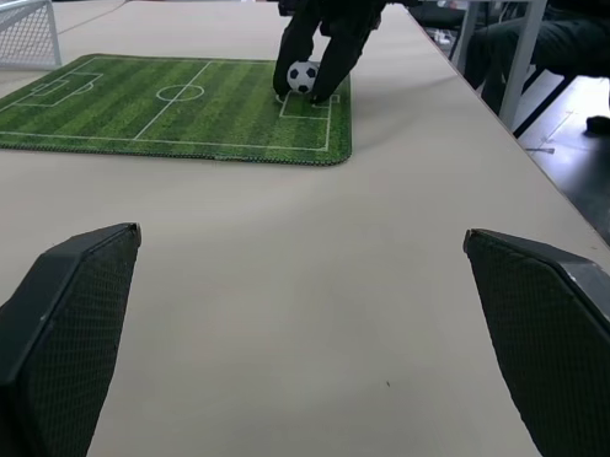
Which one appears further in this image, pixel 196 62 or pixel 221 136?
pixel 196 62

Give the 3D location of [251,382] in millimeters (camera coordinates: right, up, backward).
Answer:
(-15, -42, -132)

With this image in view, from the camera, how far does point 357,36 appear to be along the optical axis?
0.308 metres

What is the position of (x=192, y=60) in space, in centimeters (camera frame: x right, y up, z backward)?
(-9.6, 14.4, -40.4)

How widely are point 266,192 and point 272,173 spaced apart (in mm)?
19

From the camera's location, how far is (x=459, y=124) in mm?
315

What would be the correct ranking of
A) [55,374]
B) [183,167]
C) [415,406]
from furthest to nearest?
[183,167]
[415,406]
[55,374]

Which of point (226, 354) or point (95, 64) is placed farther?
point (95, 64)

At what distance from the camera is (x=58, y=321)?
0.062 meters

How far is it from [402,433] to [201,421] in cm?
5.0

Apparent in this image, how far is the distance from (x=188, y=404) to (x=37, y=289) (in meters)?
0.069

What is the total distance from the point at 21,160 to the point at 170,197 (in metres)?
0.094

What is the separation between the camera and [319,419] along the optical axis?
12.5 centimetres

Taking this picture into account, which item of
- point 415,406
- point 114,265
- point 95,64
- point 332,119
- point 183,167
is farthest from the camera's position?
point 95,64

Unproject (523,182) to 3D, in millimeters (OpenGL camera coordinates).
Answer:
(108, 23, -247)

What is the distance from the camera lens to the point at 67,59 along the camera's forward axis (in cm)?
40.6

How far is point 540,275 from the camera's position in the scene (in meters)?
0.079

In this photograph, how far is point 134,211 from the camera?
20.5 centimetres

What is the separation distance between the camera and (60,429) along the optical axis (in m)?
0.063

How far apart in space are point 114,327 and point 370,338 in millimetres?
85

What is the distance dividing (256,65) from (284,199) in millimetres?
218

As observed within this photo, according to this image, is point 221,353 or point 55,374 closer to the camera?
point 55,374

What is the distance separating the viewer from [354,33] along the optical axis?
1.011 ft
